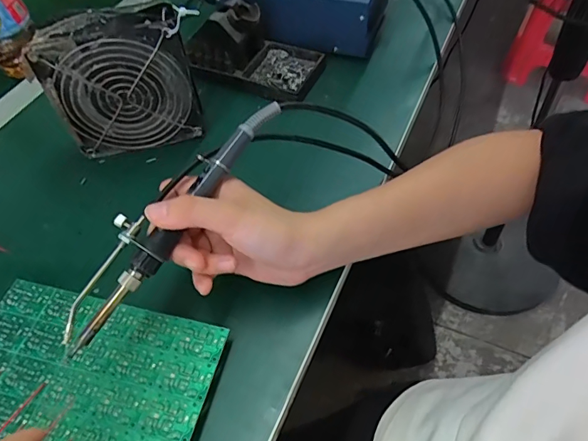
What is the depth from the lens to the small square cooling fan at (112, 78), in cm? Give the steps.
Edges: (25, 78), (191, 78)
Physical span across the view ≈ 15.0 cm
Span in pixels = 191 - 25 = 166 px
Focal length ≈ 450 px
Distance from the camera = focal length · physical span / span in pixels = 450 · 15.0 / 166 = 40.7 cm
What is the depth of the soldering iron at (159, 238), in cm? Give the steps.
Edges: (278, 103), (68, 356)
Physical span across the view ≈ 22.1 cm
Span in pixels = √((278 - 68)² + (356 - 103)²) = 329 px
Distance from the camera = focal length · physical span / span in pixels = 450 · 22.1 / 329 = 30.2 cm
